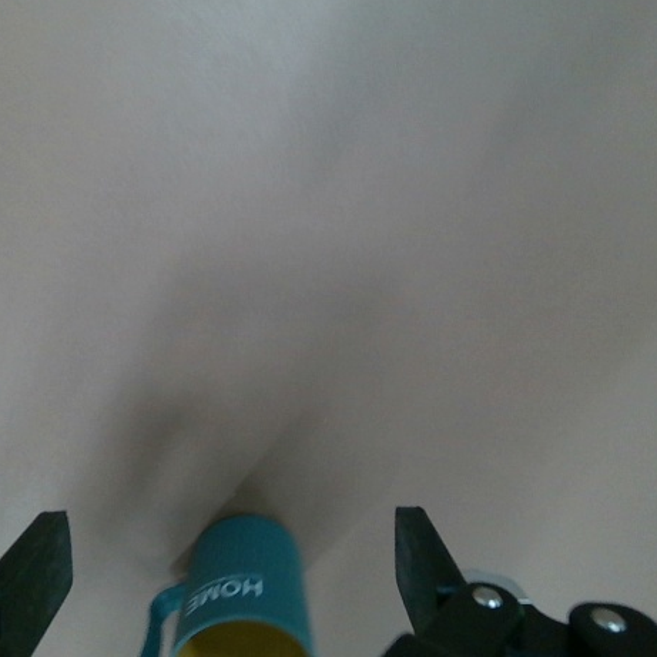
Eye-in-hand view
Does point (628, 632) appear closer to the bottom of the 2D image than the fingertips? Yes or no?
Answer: Yes.
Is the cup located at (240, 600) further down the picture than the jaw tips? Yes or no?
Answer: Yes.
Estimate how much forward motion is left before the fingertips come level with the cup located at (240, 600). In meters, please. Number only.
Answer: 0.110
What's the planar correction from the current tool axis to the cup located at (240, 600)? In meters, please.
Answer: 0.004 to the left and 0.101 down
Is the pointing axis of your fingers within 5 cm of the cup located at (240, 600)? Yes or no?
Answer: No.
